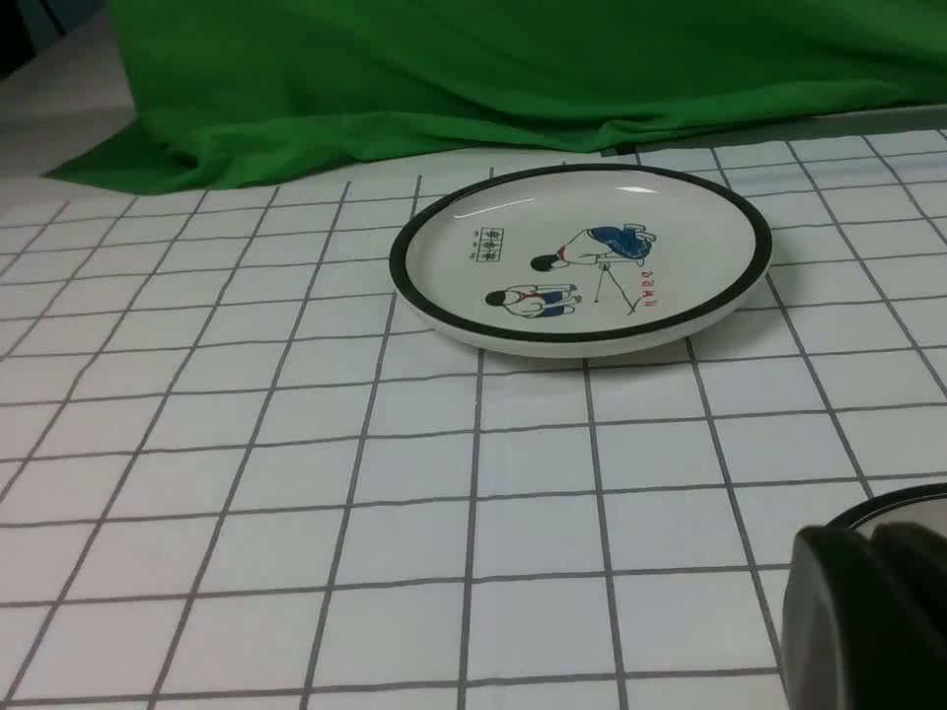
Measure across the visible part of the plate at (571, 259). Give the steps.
True size ≈ 18.3 cm
Edges: (390, 267), (770, 254)
Size in pixels = √((770 - 390)² + (267 - 254)²) = 380 px
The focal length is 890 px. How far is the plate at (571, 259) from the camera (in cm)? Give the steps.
Distance = focal length · true size / size in pixels = 890 · 18.3 / 380 = 42.9 cm
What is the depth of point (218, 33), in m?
0.584
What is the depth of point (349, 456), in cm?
35.8
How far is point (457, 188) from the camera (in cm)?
56.2
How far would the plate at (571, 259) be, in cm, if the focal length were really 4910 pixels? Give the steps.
Distance = focal length · true size / size in pixels = 4910 · 18.3 / 380 = 236.5 cm
